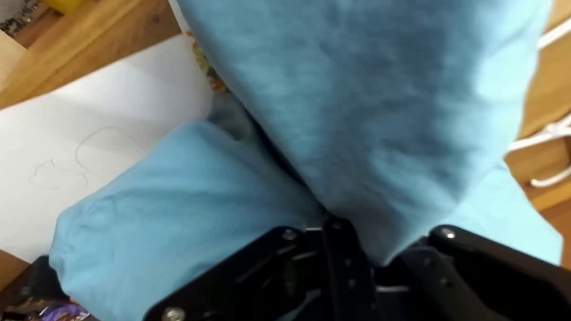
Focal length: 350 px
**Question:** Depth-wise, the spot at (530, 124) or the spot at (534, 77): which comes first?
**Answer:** spot at (534, 77)

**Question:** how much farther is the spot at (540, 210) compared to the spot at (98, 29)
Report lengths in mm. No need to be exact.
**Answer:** 248

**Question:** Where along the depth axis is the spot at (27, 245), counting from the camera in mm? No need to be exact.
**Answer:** 347

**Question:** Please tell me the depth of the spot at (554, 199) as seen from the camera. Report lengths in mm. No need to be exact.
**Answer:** 447

